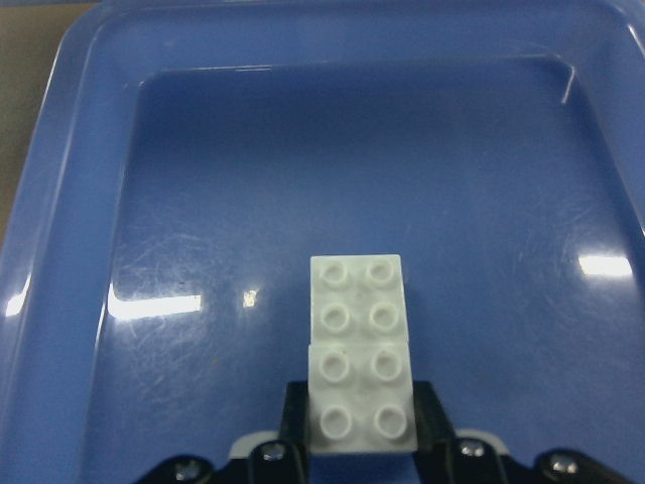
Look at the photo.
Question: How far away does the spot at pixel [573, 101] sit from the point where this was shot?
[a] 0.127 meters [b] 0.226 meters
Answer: b

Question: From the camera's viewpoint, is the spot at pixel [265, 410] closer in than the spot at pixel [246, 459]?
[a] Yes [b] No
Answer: b

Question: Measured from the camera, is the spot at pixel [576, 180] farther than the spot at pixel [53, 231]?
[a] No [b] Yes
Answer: b

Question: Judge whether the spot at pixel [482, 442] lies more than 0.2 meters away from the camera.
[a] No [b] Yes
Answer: a

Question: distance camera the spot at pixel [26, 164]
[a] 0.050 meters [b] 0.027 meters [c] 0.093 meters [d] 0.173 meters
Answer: d

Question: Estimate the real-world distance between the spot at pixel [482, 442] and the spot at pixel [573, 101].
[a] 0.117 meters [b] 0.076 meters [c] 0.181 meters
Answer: c

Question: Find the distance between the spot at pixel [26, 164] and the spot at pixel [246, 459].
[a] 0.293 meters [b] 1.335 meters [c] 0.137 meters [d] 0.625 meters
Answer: c

